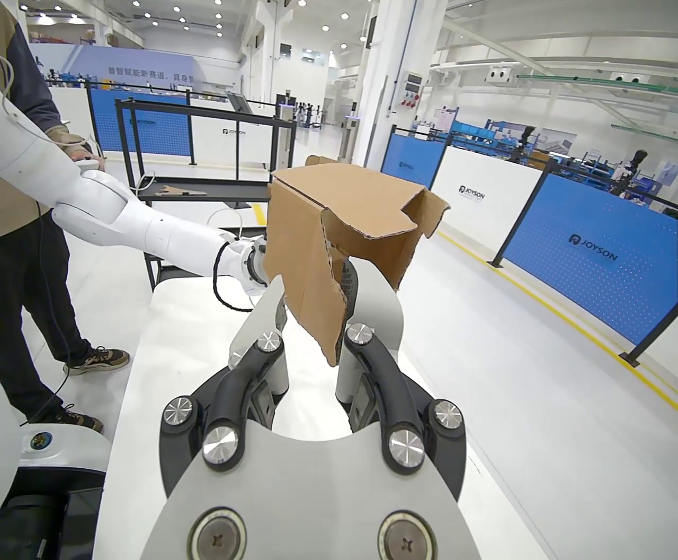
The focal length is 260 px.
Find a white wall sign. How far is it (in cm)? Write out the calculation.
Location: (485, 191)
Endpoints: (456, 229), (495, 158)
Size in the image = √((495 - 456)² + (229 - 158)²) = 81 px
True size ≈ 81.7 cm
Distance = focal length · true size / size in the image = 260 · 81.7 / 81 = 262.2 cm
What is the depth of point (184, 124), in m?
3.362
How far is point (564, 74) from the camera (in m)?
3.580
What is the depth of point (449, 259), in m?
2.643
